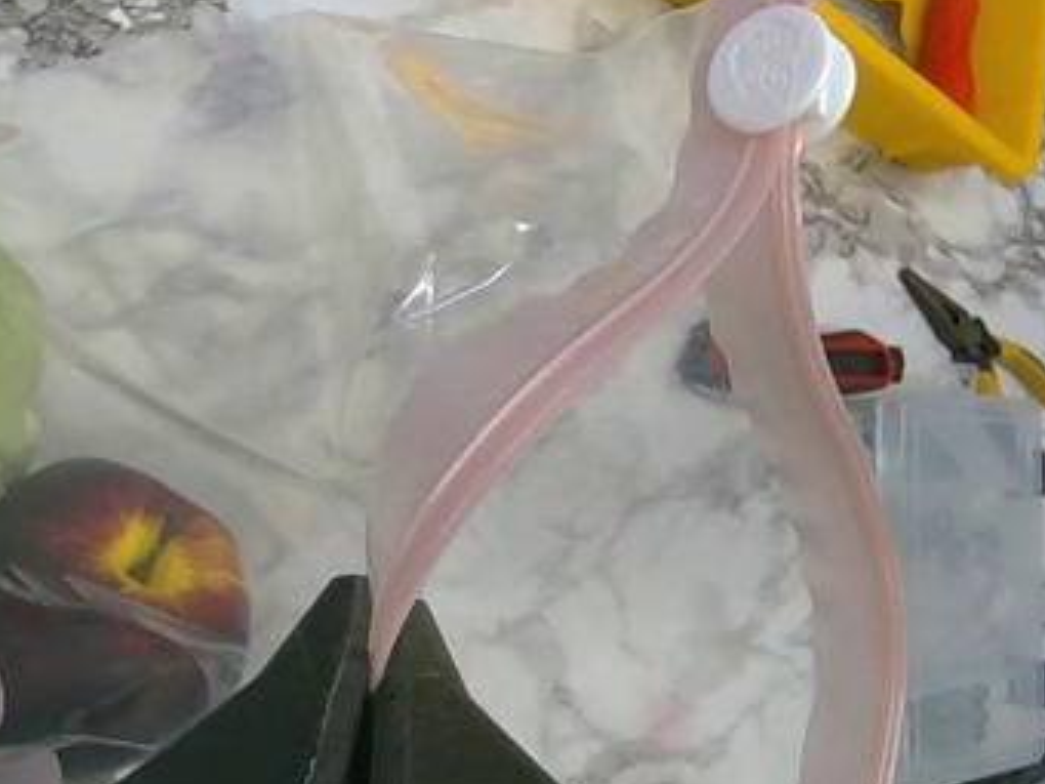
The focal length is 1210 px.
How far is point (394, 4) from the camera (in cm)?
47.5
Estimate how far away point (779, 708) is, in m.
0.599
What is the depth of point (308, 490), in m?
0.433
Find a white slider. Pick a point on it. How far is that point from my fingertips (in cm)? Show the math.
Where the fingertips would meet: pixel (371, 625), depth ≈ 14.9 cm
White slider: pixel (779, 72), depth ≈ 14.6 cm
Forward = object depth - fingertip depth = 14.6 - 14.9 = -0.3 cm
Right of the fingertips ≈ 5.0 cm
Down from the fingertips ≈ -6.7 cm
Total distance = √(forward² + right² + down²) = √((-0.3)² + 5.0² + (-6.7)²) = 8.4 cm
